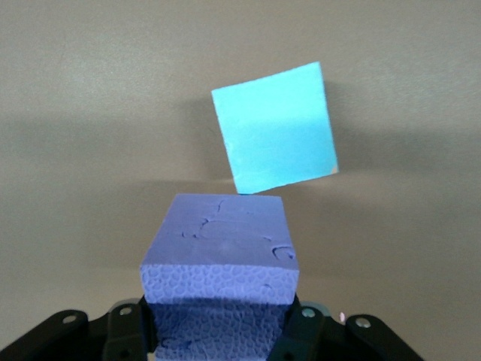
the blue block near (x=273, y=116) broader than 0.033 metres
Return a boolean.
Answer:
True
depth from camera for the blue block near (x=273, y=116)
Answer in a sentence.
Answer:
The camera is separated from the blue block near (x=273, y=116) by 0.157 metres.
